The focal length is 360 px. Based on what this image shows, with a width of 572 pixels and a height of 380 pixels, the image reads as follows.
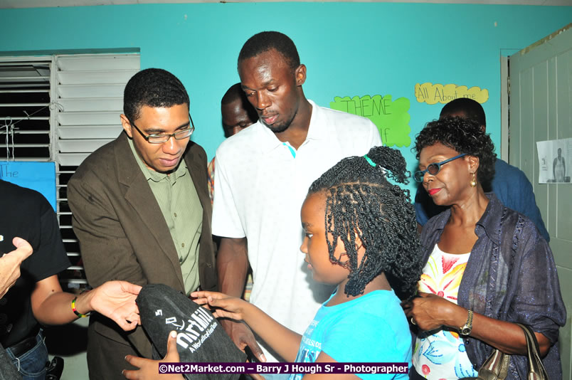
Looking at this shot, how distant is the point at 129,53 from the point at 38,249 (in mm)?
2810

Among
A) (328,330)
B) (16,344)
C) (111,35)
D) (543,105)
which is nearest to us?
(328,330)

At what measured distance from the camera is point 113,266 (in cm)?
185

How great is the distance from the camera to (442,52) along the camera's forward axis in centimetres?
368

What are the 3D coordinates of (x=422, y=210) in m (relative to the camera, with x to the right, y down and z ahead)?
(1.08, 0.17, 2.87)

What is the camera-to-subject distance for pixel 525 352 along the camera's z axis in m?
1.61

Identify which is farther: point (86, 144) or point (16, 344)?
point (86, 144)

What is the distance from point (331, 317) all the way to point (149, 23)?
3.58 m

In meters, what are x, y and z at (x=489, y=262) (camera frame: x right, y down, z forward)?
(0.98, 0.35, 1.74)

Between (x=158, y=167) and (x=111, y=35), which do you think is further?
(x=111, y=35)

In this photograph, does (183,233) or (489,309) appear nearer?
(489,309)

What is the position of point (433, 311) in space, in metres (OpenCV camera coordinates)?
(0.67, 0.55, 1.63)

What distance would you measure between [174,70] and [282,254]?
103 inches

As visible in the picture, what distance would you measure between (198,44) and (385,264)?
10.5 feet

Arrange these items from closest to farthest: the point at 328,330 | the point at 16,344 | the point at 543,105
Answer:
1. the point at 328,330
2. the point at 16,344
3. the point at 543,105

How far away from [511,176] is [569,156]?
2.28 feet

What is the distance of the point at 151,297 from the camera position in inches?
55.5

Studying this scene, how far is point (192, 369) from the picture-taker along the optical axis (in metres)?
1.25

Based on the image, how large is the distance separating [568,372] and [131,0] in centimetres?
503

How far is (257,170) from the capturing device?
201cm

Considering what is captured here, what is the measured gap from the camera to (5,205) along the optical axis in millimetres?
1614

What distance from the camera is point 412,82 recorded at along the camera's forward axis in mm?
3684

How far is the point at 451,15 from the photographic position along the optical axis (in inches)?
145
